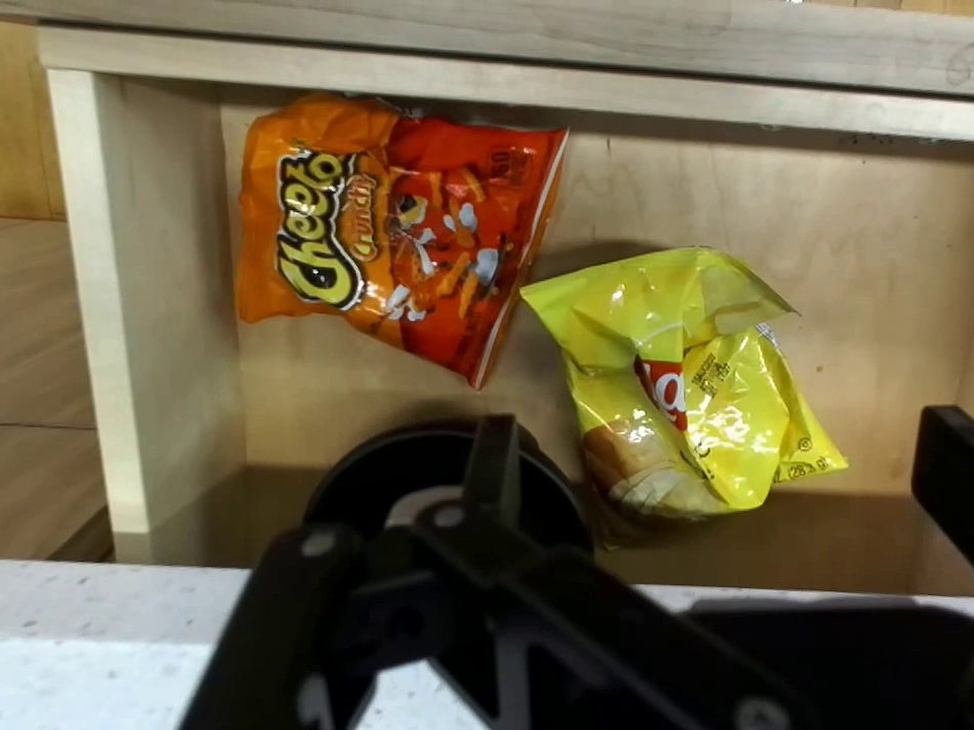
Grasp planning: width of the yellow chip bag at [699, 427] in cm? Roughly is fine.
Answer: ~10 centimeters
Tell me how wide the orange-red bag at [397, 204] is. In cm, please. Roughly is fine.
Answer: ~11 centimeters
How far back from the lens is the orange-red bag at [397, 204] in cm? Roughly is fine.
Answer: ~28 centimeters
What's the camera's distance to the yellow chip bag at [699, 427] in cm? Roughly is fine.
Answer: ~34 centimeters
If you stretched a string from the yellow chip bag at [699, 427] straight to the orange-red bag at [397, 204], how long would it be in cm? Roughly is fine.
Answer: ~17 centimeters
